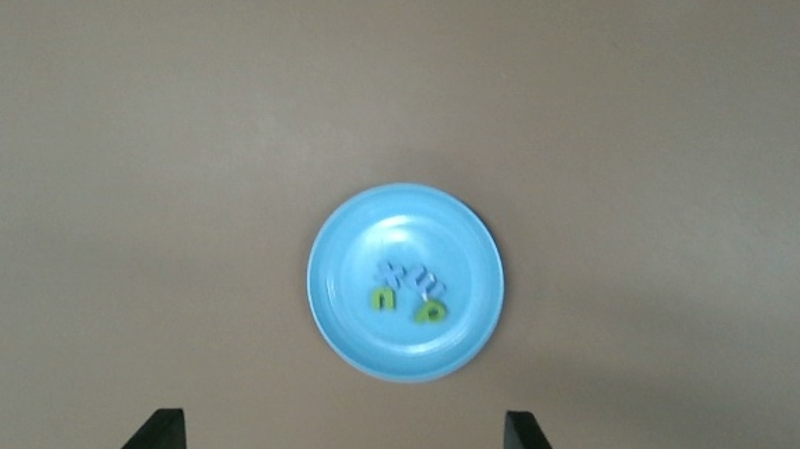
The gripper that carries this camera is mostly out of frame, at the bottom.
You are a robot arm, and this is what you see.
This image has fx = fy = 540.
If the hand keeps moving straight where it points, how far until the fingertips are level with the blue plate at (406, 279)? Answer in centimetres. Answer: 39.9 centimetres
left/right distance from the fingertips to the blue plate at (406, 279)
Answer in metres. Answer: right 0.039 metres
